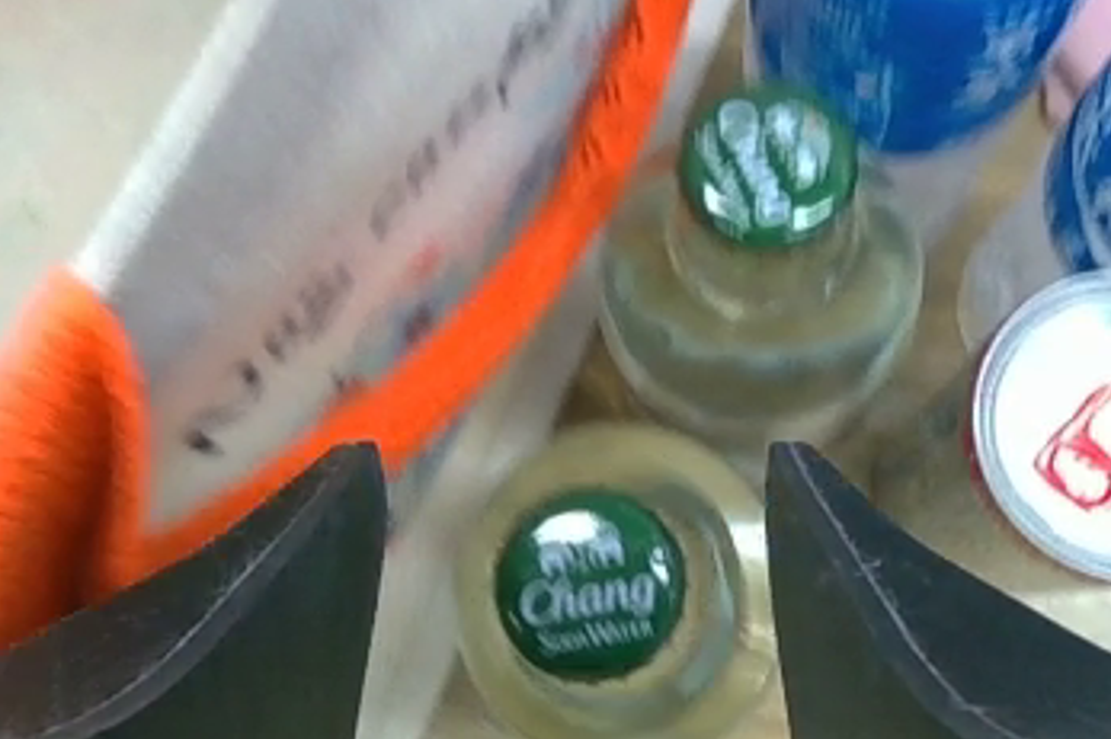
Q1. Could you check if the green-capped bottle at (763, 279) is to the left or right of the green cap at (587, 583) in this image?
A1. Right

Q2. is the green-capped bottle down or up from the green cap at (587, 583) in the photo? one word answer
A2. Up

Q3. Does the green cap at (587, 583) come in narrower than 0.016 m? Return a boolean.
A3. False

